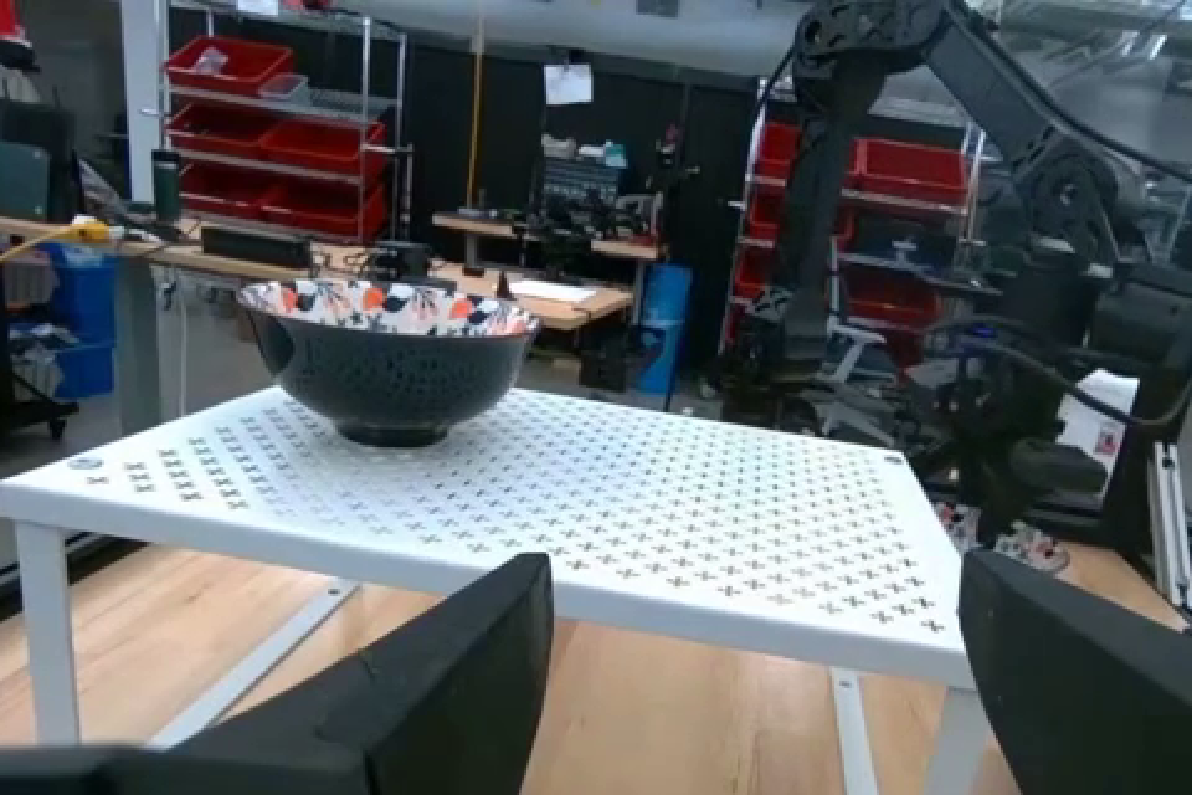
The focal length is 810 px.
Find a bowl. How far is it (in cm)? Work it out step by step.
Position in the image: (396, 356)
Edges: (261, 356), (518, 373)
Size in the image = √((518 − 261)² + (373 − 356)²) = 258 px
Actual size ≈ 9.8 cm
Distance = focal length × actual size / size in the image = 810 × 9.8 / 258 = 30.8 cm
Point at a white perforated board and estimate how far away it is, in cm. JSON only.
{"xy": [731, 535], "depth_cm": 29.1}
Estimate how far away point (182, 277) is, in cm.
224.0
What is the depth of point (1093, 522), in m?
0.77
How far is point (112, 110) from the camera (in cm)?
339.2
